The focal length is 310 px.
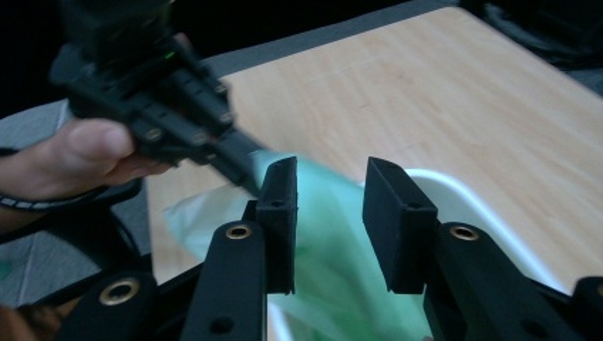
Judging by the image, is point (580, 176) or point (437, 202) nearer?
point (437, 202)

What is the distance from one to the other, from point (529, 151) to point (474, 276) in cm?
40.0

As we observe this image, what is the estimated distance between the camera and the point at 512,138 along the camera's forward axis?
38.5 cm

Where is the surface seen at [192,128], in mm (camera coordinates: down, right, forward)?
(-22, -58, 165)

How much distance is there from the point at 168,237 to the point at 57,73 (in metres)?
0.233

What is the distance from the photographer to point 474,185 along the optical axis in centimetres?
35.1

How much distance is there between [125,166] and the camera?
21.4 centimetres

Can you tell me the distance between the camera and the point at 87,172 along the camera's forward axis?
0.204 metres

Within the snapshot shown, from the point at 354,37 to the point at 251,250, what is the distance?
22.21 inches

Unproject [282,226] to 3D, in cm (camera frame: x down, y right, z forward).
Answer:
(1.3, -0.4, 7.4)

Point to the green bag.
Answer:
(327, 235)

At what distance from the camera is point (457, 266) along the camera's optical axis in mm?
60

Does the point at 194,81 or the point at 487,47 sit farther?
the point at 487,47

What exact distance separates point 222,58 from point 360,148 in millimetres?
1225

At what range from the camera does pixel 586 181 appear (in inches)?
13.37

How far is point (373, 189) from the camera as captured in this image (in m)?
0.098

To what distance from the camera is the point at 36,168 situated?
0.215 metres

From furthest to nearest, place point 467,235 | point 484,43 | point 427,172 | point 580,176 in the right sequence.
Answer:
point 484,43, point 580,176, point 427,172, point 467,235
